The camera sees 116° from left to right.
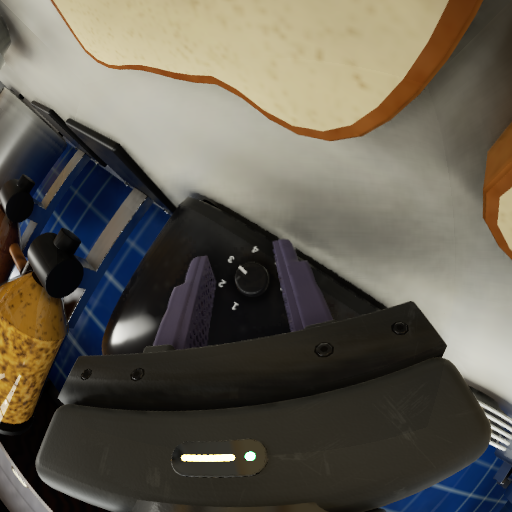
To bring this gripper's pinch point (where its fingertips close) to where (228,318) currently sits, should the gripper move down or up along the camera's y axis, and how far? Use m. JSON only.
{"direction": "down", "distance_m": 0.041}

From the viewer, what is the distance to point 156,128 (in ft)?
0.441

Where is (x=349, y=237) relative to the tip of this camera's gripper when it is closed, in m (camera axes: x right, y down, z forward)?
(0.052, -0.013, -0.038)

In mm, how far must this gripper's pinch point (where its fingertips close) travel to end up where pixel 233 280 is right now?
34

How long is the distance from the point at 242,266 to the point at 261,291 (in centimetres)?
2.1

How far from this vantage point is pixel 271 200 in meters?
0.135

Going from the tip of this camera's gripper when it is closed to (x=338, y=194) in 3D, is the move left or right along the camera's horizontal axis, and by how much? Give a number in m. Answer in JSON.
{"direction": "right", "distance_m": 0.038}

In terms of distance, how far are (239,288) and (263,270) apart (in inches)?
0.80

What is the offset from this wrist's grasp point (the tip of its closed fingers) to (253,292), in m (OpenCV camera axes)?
(0.006, 0.021, 0.015)

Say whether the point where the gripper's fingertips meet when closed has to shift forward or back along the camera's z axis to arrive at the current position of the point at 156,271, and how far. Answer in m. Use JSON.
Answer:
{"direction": "forward", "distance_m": 0.045}

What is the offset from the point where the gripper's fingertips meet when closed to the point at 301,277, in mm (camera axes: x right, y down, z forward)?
(27, 5, -45)

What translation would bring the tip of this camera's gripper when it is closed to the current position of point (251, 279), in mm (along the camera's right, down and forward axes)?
(5, 12, 17)

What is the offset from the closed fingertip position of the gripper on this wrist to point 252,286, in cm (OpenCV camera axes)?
(0.5, 1.7, 1.6)

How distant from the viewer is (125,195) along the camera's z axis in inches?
24.45

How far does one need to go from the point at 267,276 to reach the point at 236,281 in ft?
0.070

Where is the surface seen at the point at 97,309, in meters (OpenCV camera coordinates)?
(-0.404, 0.136, 0.549)

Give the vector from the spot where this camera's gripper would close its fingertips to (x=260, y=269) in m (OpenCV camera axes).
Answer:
(0.011, 0.005, 0.018)

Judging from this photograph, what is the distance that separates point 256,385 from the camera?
0.170 feet

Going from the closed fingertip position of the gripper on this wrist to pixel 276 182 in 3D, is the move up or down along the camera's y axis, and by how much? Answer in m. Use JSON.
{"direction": "up", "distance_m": 0.037}

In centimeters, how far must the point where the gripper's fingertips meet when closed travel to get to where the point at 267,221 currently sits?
3.8
